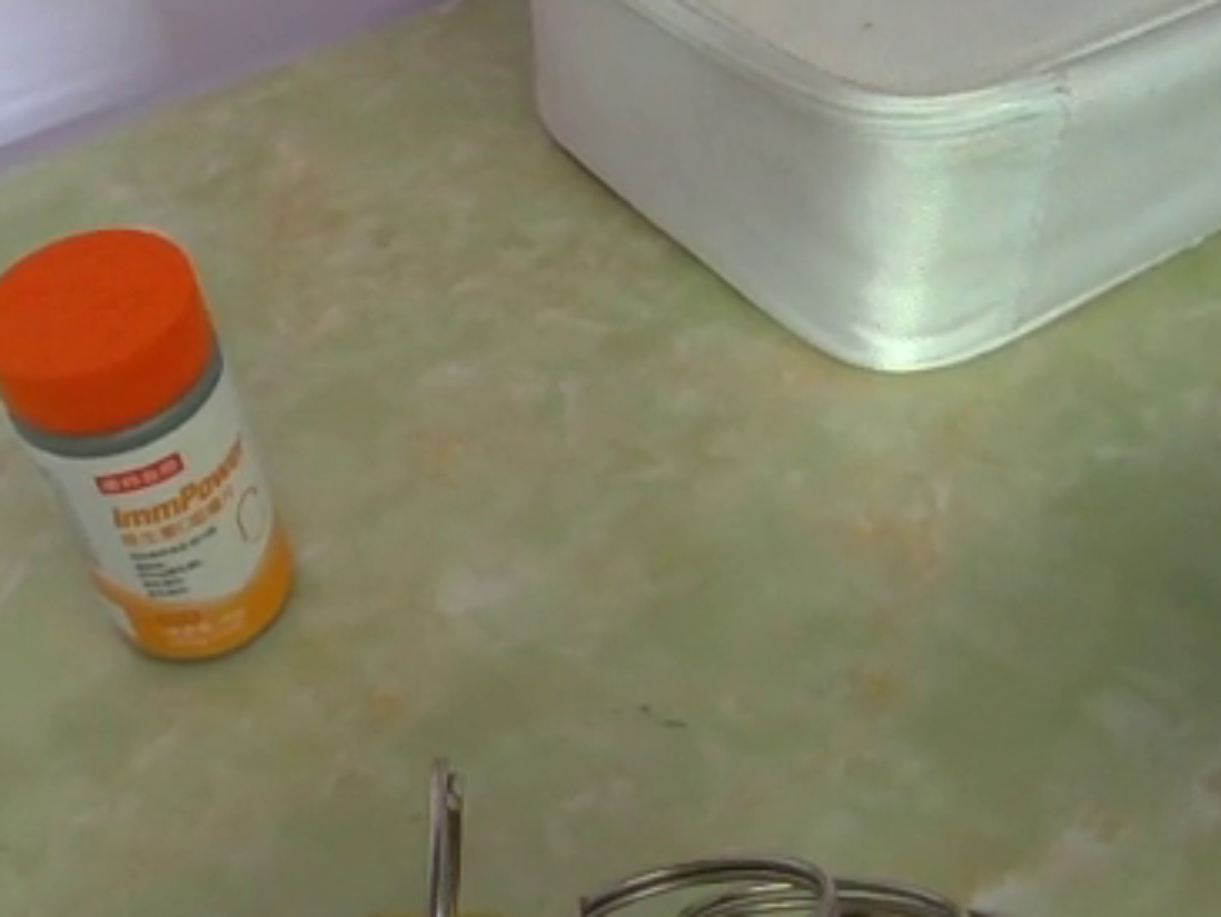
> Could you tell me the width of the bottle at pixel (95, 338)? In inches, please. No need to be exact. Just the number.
2
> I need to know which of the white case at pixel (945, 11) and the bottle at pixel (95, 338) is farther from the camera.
white case
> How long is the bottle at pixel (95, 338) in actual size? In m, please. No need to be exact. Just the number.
0.11
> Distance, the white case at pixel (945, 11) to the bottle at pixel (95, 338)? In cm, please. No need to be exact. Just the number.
25
